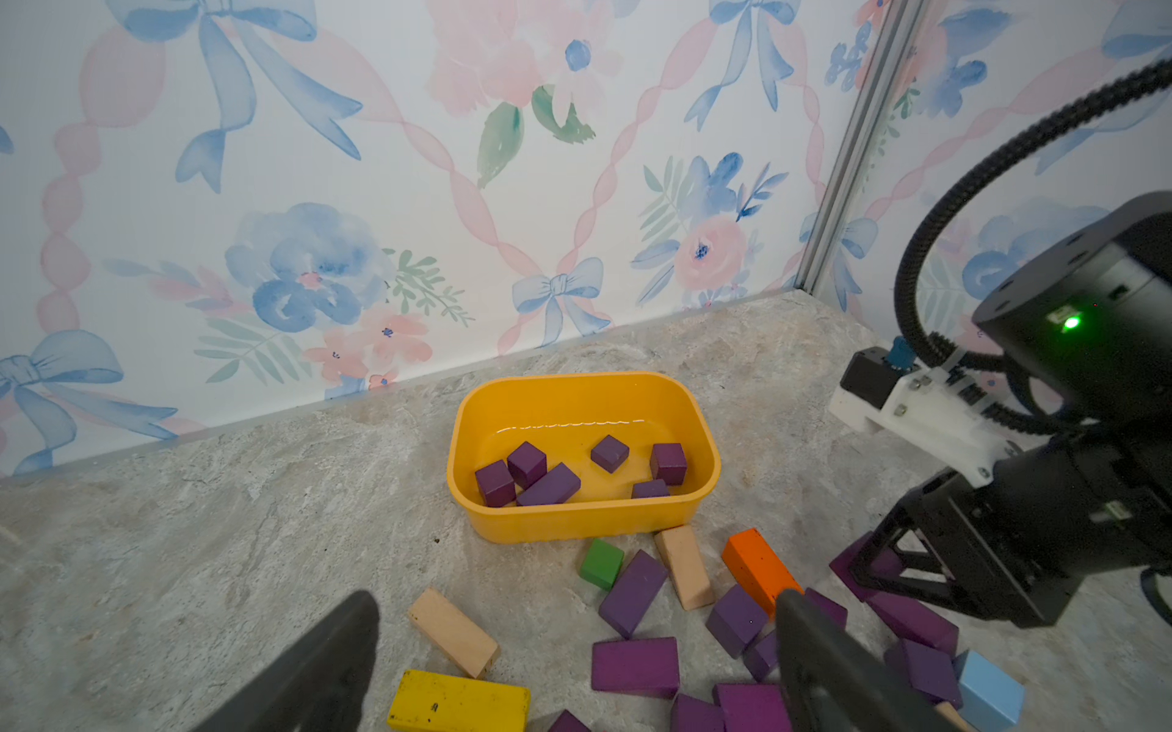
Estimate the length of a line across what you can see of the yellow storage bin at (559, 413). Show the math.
Actual size ≈ 16.3 cm
Opposite edges: (577, 375), (588, 536)
Apparent size = sqrt((588 - 577)^2 + (536 - 375)^2) = 161 px
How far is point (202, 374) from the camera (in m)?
0.465
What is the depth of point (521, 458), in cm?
40.7
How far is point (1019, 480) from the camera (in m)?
0.191
